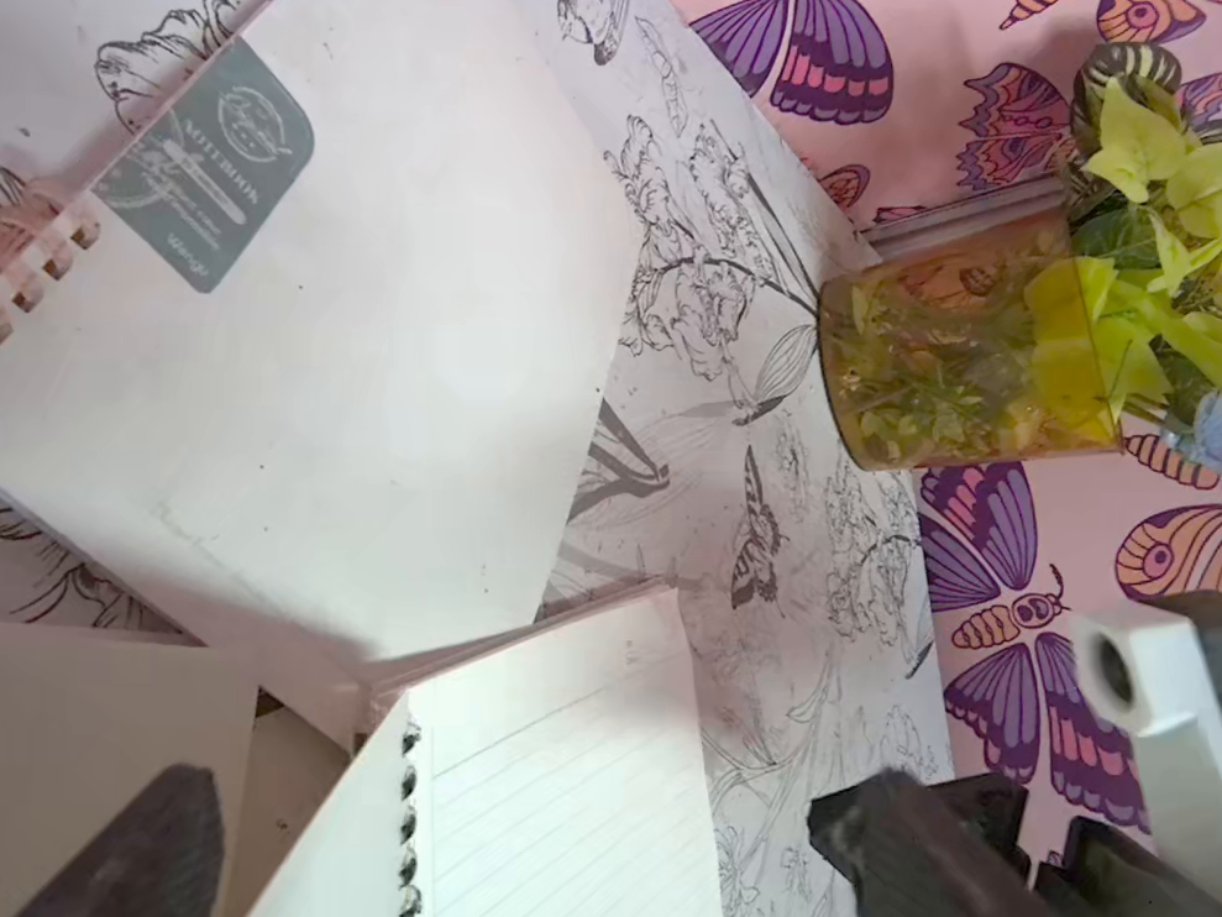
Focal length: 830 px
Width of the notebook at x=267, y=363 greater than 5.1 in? Yes.
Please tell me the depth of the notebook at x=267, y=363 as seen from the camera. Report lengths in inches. 8.3 in.
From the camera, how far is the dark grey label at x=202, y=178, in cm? 20.7 cm.
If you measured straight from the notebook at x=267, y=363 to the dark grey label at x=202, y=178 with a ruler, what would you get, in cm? 4.6 cm.
